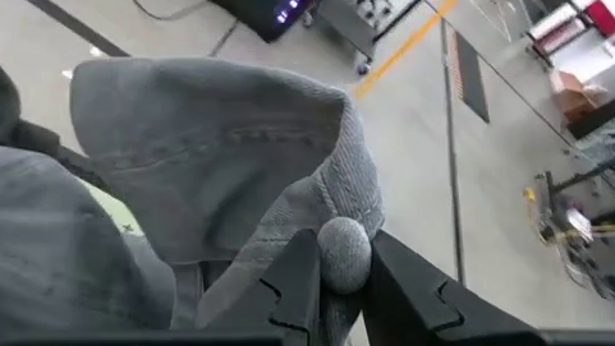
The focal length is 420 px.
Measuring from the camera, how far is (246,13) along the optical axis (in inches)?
91.80

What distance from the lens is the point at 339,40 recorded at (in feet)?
9.66

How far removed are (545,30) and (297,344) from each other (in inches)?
306.03

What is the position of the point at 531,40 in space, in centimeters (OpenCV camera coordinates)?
(360.8, -214.7, 671.7)

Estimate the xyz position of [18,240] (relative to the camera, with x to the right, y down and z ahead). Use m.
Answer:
(-0.126, 0.030, 0.175)

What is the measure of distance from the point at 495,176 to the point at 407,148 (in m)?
1.16

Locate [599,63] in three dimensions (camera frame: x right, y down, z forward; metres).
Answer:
(4.066, -1.535, 5.822)

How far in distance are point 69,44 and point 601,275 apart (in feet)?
14.36

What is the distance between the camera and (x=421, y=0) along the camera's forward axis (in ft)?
9.04

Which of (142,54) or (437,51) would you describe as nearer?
(142,54)

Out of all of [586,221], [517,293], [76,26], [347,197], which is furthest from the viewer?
[586,221]

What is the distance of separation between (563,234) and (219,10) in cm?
334.1

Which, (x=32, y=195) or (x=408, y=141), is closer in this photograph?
(x=32, y=195)

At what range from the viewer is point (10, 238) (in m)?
0.17

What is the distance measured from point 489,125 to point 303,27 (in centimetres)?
222.5

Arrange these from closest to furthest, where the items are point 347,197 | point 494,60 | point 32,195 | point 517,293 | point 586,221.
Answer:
point 347,197, point 32,195, point 517,293, point 586,221, point 494,60

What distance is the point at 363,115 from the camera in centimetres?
267.2

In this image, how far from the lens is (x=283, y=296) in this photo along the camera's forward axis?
0.07 meters

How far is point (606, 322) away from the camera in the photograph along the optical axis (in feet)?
11.38

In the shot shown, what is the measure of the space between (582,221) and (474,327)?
450.9 centimetres

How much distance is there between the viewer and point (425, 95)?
3.42 m

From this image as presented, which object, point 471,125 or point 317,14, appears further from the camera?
point 471,125

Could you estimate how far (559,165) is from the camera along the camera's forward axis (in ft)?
15.43
